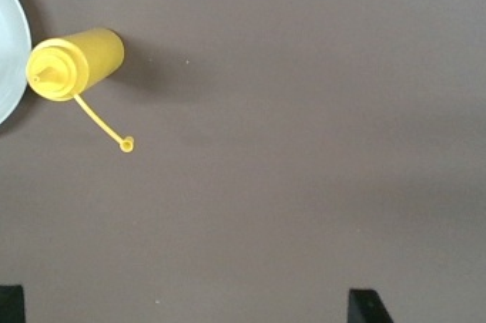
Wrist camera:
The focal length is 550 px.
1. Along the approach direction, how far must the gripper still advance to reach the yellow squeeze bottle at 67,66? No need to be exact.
10in
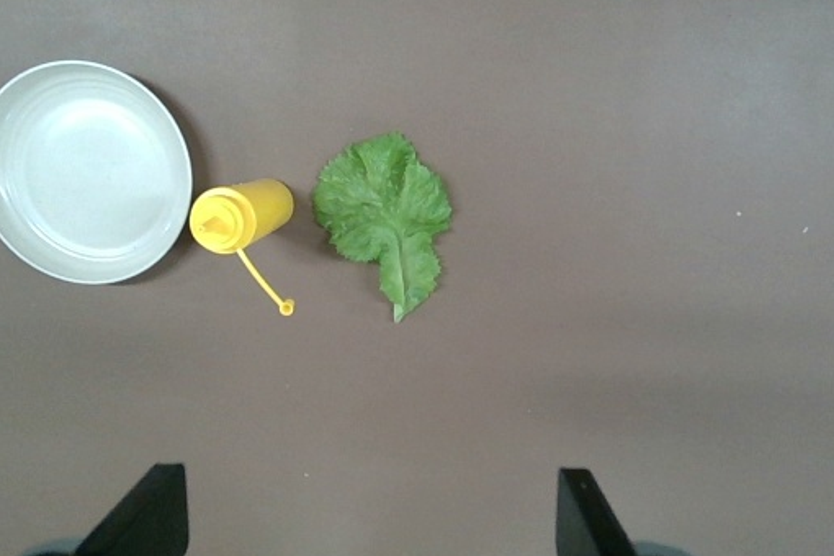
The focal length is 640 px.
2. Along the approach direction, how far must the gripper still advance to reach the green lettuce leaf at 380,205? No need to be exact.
16in
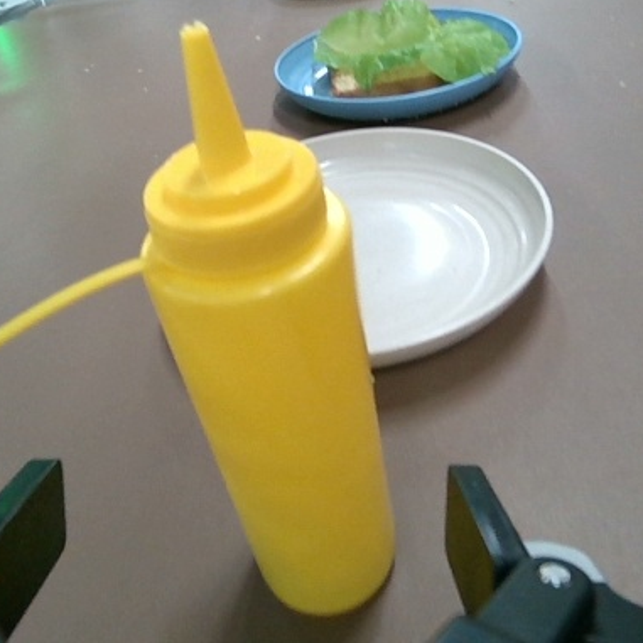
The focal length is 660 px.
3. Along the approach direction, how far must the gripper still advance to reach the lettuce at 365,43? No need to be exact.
15in
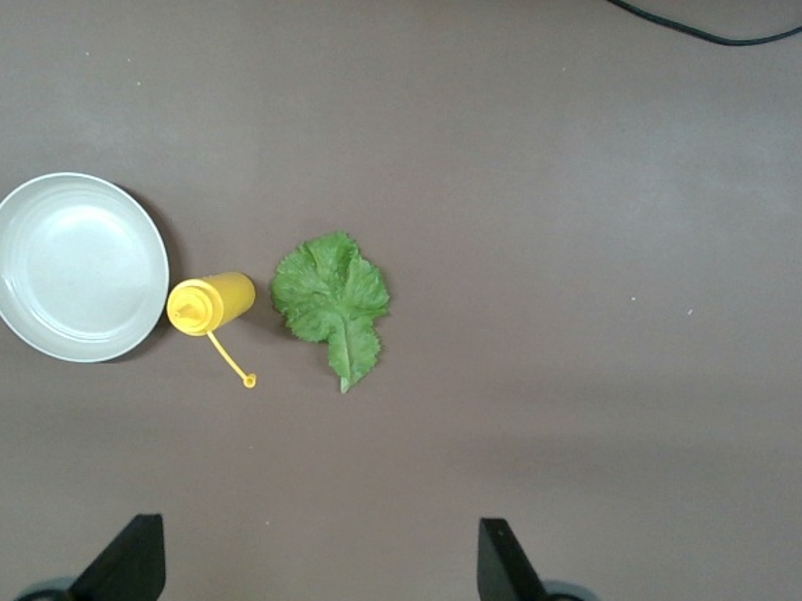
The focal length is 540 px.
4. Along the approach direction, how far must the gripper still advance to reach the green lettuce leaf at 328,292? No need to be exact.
16in
